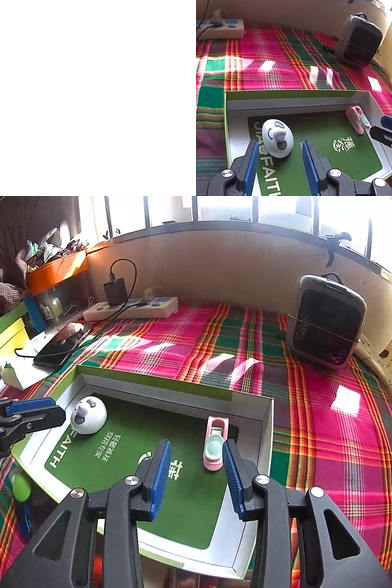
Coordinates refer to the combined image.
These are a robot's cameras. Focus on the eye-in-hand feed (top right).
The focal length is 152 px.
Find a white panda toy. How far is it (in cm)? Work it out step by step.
Position in the image: (277, 141)
Edge pixels: (273, 118), (282, 158)
Span in the image = √((282 - 273)² + (158 - 118)²) = 41 px
Physical span ≈ 4.5 cm
Depth = focal length × physical span / span in the image = 152 × 4.5 / 41 = 16.7 cm
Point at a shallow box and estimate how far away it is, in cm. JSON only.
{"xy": [294, 94], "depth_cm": 19.8}
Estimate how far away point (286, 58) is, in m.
0.311
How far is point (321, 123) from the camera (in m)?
0.213
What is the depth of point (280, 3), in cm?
38.8
